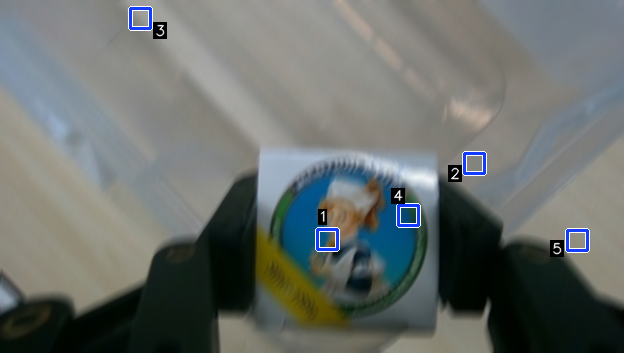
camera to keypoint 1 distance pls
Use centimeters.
7.4 centimetres.
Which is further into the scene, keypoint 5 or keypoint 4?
Keypoint 5.
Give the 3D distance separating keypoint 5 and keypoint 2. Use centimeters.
8.3 centimetres.
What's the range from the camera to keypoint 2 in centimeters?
20.7 centimetres.
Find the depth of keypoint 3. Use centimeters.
21.2 centimetres.
